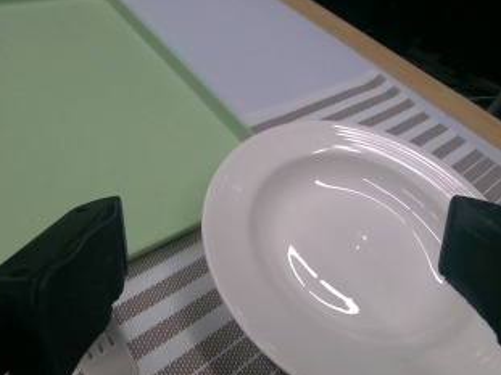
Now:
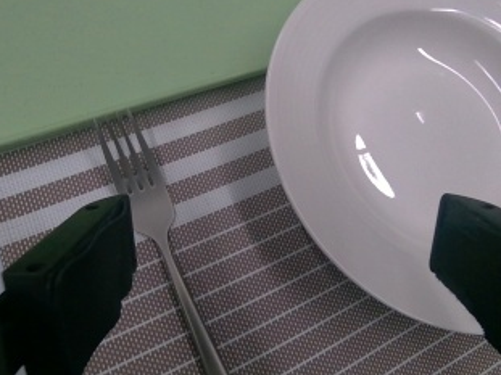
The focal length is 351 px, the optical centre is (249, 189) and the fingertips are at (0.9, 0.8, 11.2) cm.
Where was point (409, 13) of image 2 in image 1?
[302, 158]
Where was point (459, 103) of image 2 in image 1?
[366, 212]
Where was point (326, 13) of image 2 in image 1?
[239, 170]
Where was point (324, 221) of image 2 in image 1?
[276, 338]
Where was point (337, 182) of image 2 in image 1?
[281, 300]
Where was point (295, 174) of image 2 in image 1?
[240, 300]
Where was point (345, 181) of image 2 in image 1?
[289, 297]
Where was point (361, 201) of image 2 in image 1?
[309, 313]
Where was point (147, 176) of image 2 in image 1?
[107, 338]
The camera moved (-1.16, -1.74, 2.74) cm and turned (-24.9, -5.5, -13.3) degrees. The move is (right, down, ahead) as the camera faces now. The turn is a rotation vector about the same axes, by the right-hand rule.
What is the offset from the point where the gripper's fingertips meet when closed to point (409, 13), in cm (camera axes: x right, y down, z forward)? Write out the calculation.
Same point in image 1: (302, 158)
Lens distortion: small
Without the rotation = (302, 158) rotated by (24.9, 5.5, 13.3) degrees = (374, 6)
Parallax in x = 374 - 409 = -35 px
Pixels from centre = 374 - 249 = 125 px
Depth = (focal length · move right - pixels from centre · move ahead) / parallax = (351 · (-1.16) - 125 · 2.74) / (-35) = (-407.16 - 342.5) / (-35) = -749.66 / (-35) = 21.4 cm
Right of the camera ≈ 9.9 cm
Down from the camera ≈ -10.8 cm
Offset = (right, down, depth) - fingertips = (9.9, -10.8, 21.4) - (0.9, 0.8, 11.2) = (9.0, -11.6, 10.2) cm
If I closed now, would that point be between the fingertips? no
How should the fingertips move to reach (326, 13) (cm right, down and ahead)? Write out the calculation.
Same point in image 1: (239, 170)
Lens distortion: small
Without the rotation = (239, 170) rotated by (24.9, 5.5, 13.3) degrees = (299, 6)
Parallax in x = 299 - 326 = -27 px
Pixels from centre = 299 - 249 = 50 px
Depth = (focal length · move right - pixels from centre · move ahead) / parallax = (351 · (-1.16) - 50 · 2.74) / (-27) = (-407.16 - 137) / (-27) = -544.16 / (-27) = 20.2 cm
Right of the camera = (x - centre x) · depth / focal length = (326 - 249) · 20.2 / 351 = 4.4 cm
Down from the camera = (y - centre y) · depth / focal length = (13 - 189) · 20.2 / 351 = -10.1 cm
Offset = (right, down, depth) - fingertips = (4.4, -10.1, 20.2) - (0.9, 0.8, 11.2) = (3.5, -10.9, 9.0) cm
If I closed now, would that point be between the fingertips? no
